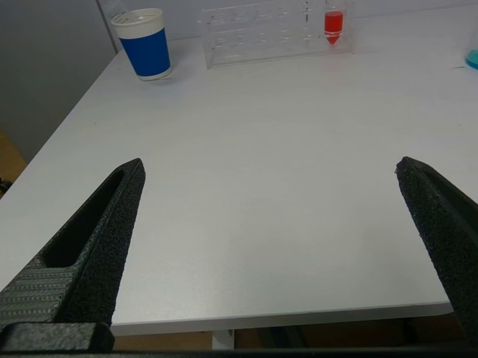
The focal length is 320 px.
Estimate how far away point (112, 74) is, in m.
0.575
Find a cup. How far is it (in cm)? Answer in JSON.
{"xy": [139, 26], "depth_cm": 47.5}
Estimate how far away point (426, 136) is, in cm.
33.4
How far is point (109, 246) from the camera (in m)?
0.089
